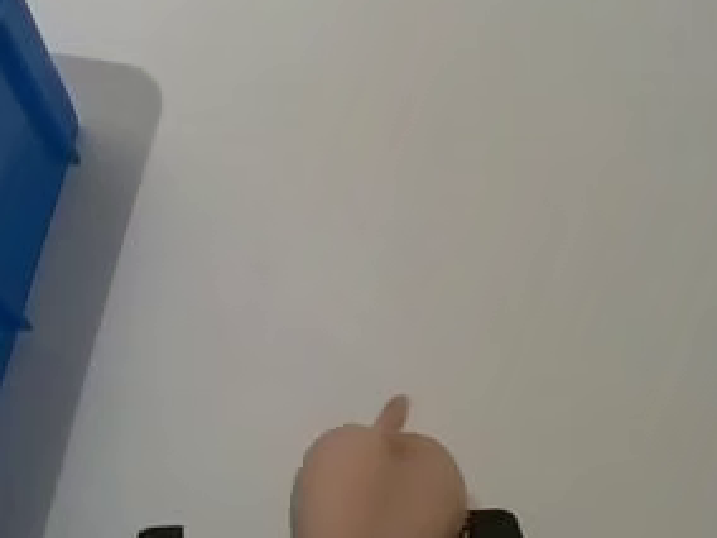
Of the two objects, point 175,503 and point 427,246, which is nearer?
point 175,503

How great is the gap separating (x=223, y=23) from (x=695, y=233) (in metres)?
0.13

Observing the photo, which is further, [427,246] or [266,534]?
[427,246]

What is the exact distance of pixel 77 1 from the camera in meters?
0.28

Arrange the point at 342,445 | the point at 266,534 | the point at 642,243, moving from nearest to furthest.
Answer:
the point at 342,445, the point at 266,534, the point at 642,243

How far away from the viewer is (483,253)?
23.7cm

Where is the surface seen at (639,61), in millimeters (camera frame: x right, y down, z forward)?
(72, -53, 261)

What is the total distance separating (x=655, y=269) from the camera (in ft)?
0.76

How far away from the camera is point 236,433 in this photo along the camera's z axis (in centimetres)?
21.6

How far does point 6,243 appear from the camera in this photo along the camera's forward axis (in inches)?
8.57

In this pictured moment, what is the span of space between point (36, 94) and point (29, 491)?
0.09 meters

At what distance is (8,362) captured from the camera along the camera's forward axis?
0.23 meters

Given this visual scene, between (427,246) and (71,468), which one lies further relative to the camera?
(427,246)

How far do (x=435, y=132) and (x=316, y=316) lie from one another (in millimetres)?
59

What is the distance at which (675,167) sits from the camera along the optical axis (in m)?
0.25

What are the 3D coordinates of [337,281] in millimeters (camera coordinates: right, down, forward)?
(-5, 3, 234)

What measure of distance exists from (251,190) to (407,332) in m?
0.05

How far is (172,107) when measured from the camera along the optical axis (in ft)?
0.85

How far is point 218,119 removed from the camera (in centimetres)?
25.6

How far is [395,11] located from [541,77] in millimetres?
44

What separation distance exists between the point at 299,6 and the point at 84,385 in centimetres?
12.0

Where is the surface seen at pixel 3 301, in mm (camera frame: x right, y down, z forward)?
(-78, 7, 214)

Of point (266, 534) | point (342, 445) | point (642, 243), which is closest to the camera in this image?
point (342, 445)
